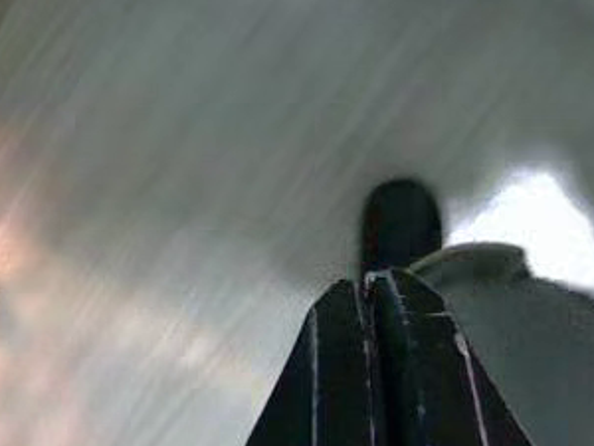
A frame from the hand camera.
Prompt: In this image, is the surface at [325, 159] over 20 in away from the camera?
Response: Yes

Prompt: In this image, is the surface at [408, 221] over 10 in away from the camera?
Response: Yes

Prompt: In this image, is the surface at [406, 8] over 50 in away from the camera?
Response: No

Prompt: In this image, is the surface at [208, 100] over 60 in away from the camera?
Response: No

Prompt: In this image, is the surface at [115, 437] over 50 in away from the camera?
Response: No

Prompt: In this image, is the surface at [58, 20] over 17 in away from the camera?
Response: Yes

